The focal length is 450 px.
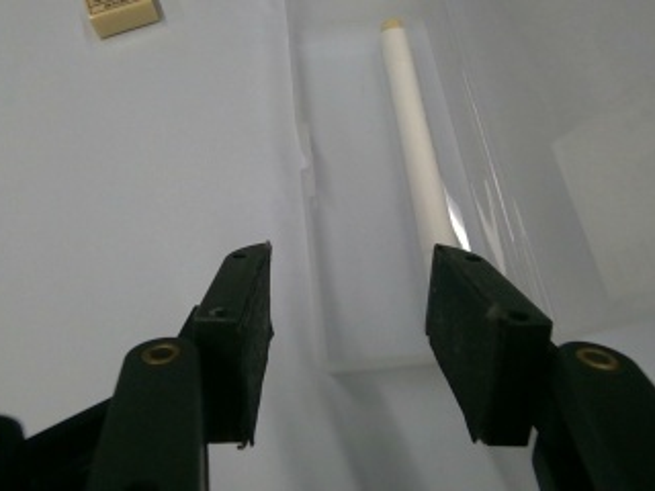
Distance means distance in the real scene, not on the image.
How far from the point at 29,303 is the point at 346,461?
5.27 inches

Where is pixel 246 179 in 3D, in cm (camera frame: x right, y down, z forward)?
(-3.5, -2.8, 18.9)

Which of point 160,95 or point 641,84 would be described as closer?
point 641,84

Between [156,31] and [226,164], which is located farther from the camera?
[156,31]

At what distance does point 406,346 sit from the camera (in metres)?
0.16

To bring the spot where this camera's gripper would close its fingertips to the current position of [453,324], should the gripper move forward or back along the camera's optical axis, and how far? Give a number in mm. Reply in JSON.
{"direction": "back", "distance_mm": 25}

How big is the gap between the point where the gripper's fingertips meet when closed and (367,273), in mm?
61

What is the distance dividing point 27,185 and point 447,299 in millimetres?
188

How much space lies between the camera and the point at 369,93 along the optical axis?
0.679ft

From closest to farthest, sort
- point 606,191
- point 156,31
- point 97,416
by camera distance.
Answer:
point 97,416
point 606,191
point 156,31

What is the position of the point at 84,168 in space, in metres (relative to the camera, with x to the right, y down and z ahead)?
(-0.108, -0.034, 0.192)

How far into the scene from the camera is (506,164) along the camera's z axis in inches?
7.52

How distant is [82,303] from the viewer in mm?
168

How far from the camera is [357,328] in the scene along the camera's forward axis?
0.537 ft

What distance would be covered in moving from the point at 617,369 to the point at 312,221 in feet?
0.42

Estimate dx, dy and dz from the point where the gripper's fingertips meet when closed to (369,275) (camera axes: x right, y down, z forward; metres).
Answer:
(0.012, 0.005, 0.059)

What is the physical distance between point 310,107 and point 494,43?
0.10m

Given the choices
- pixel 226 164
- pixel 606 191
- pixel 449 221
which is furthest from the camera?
pixel 226 164

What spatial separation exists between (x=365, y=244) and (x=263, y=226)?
0.04 metres

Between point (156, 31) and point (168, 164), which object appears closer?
point (168, 164)

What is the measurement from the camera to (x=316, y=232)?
179 millimetres

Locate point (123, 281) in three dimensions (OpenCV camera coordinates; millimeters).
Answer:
(-80, 14, 171)

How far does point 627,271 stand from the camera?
4.96 inches

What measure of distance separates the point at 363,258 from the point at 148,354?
4.56 inches

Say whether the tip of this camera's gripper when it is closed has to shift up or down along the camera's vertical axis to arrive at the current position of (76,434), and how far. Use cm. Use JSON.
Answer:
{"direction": "down", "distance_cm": 2.0}

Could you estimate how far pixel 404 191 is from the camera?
0.611 ft

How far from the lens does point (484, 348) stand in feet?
0.25
